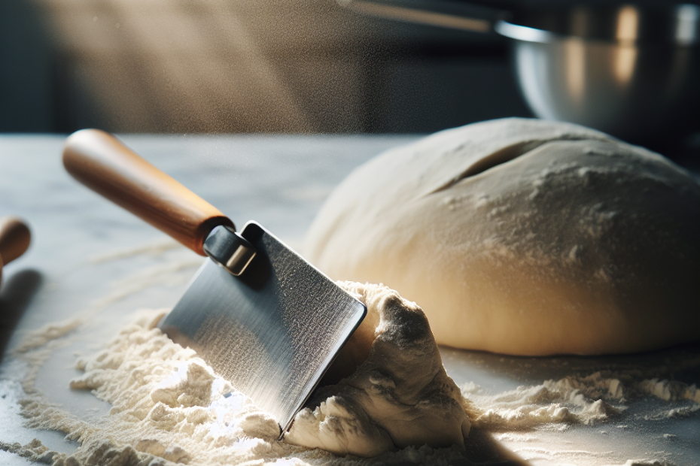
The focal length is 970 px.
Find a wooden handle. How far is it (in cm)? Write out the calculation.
Pixel: (140, 188)
Edge pixels: (66, 140), (232, 227)
Apparent size = √((232 - 66)² + (227 - 140)²) = 187 px
True size ≈ 11.9 cm
Depth = focal length × true size / apparent size = 970 × 11.9 / 187 = 61.7 cm
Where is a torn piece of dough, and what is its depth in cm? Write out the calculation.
Pixel: (387, 388)
Edge pixels: (349, 453), (424, 316)
Apparent size = √((424 - 349)² + (453 - 316)²) = 156 px
True size ≈ 8.1 cm
Depth = focal length × true size / apparent size = 970 × 8.1 / 156 = 50.4 cm
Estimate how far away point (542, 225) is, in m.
0.612
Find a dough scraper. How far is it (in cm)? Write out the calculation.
Pixel: (230, 285)
Edge pixels: (81, 131), (321, 377)
Apparent size = √((321 - 81)² + (377 - 131)²) = 344 px
True size ≈ 19.6 cm
Depth = focal length × true size / apparent size = 970 × 19.6 / 344 = 55.3 cm
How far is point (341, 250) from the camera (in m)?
0.675
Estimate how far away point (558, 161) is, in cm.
64.3
